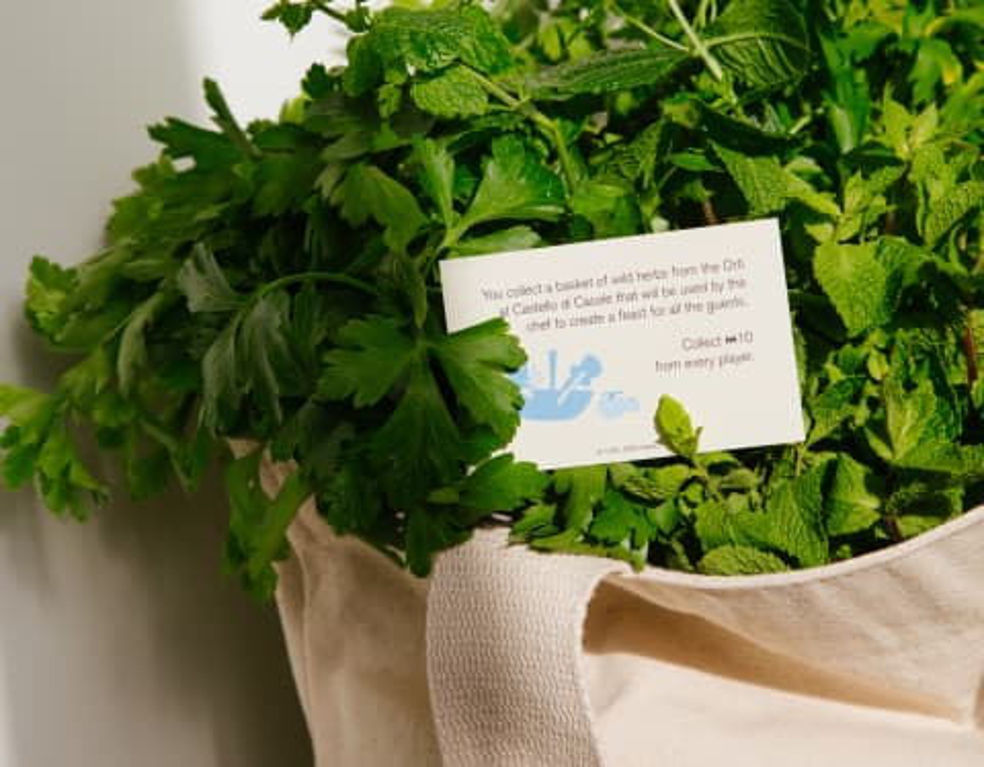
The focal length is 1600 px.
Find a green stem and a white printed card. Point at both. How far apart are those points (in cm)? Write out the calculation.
Green stem: pixel (536, 122), depth ~ 44.6 cm
White printed card: pixel (642, 339), depth ~ 43.9 cm
Difference across the image ~ 6.7 cm
Depth difference = 44.6 - 43.9 = 0.7 cm
Distance = sqrt(difference across the image**2 + depth difference**2) = sqrt(6.7**2 + 0.7**2) = 6.7 cm
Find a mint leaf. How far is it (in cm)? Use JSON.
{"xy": [605, 72], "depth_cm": 43.8}
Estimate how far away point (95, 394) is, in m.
0.493
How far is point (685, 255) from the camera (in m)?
0.437
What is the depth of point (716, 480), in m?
0.439
